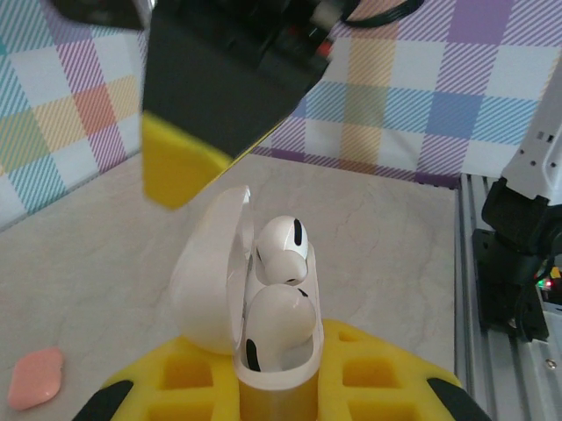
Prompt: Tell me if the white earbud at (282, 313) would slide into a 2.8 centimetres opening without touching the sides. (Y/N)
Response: Y.

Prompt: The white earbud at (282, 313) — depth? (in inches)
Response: 2.6 inches or so.

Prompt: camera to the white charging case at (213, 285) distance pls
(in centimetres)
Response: The white charging case at (213, 285) sits about 6.2 centimetres away.

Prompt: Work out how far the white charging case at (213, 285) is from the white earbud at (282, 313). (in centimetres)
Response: Roughly 1.5 centimetres in a straight line.

